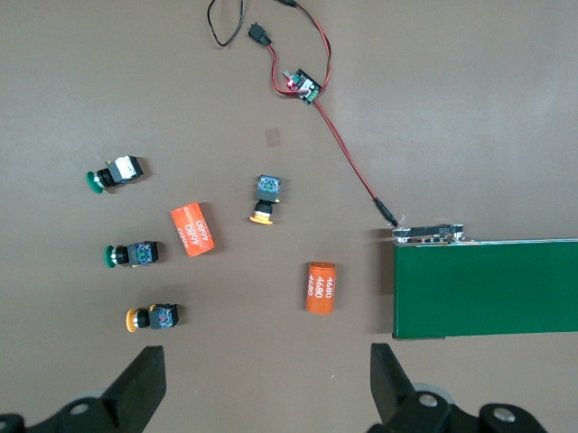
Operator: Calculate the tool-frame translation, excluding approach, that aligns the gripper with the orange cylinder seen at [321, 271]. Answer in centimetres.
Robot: You'd move 5.8 cm right and 5.6 cm down.
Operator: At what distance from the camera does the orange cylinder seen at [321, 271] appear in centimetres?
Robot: I'd say 56.9 cm.
